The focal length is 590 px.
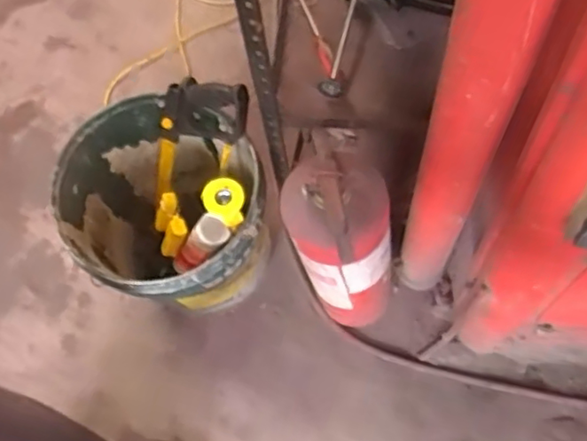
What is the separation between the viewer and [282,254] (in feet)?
3.533

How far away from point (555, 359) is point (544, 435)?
0.125 metres

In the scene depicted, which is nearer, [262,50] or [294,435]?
[262,50]

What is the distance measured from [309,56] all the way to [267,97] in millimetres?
143

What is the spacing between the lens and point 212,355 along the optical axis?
42.76 inches

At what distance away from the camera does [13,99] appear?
4.302 ft

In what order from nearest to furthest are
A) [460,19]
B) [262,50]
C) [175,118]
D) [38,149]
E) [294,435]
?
1. [460,19]
2. [262,50]
3. [175,118]
4. [294,435]
5. [38,149]

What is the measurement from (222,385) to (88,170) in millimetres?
438

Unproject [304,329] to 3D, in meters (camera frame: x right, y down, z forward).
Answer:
(0.021, 0.199, 1.072)

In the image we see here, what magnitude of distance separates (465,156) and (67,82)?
3.244 feet

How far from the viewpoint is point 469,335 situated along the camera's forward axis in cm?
93.8

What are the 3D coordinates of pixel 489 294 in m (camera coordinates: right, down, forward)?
(0.257, 0.097, 0.763)

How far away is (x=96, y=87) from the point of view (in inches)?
51.71

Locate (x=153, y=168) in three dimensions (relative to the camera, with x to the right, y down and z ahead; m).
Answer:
(-0.247, -0.092, 1.072)

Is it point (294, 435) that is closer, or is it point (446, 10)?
point (446, 10)

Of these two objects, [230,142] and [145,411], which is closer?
[230,142]

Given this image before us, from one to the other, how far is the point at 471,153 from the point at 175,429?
0.728 metres

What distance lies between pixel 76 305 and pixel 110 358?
12.2cm

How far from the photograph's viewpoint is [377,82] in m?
0.842

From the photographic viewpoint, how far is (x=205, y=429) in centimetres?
104.6

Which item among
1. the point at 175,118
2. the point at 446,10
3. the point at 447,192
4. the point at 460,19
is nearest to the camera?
the point at 460,19

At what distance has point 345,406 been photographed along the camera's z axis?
3.392ft

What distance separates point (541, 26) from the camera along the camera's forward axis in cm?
47.1
